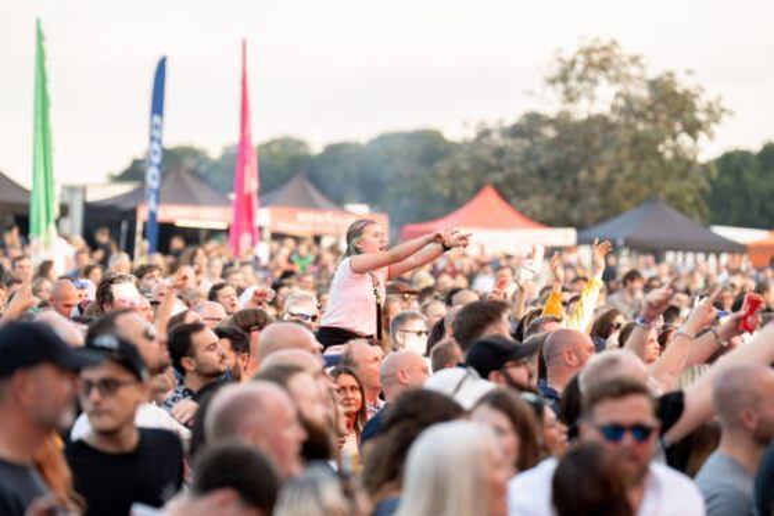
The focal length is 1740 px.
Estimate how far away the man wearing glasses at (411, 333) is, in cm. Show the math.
Edge pixels: (410, 310), (411, 352)
Real span ≈ 27.8 cm
Span in pixels = √((411 − 410)² + (352 − 310)²) = 42 px
Distance = focal length × real span / span in pixels = 1740 × 27.8 / 42 = 1151.7 cm
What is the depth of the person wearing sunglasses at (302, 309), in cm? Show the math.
Edge pixels: (310, 291), (310, 329)
Real span ≈ 27.5 cm
Span in pixels = 329 − 291 = 38 px
Distance = focal length × real span / span in pixels = 1740 × 27.5 / 38 = 1259.2 cm
